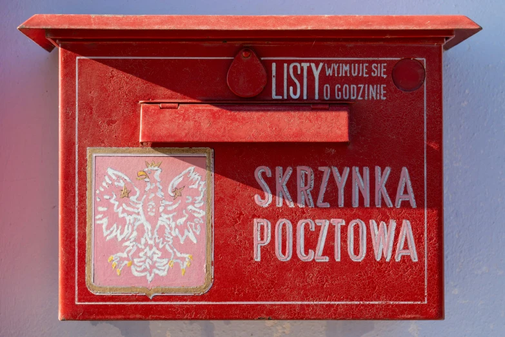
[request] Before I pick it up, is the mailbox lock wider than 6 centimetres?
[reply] No.
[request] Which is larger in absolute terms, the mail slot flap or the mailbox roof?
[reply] The bigger one is the mailbox roof.
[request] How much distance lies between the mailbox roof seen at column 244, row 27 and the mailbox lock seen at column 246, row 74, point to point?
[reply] Around 5.3 centimetres, point to point.
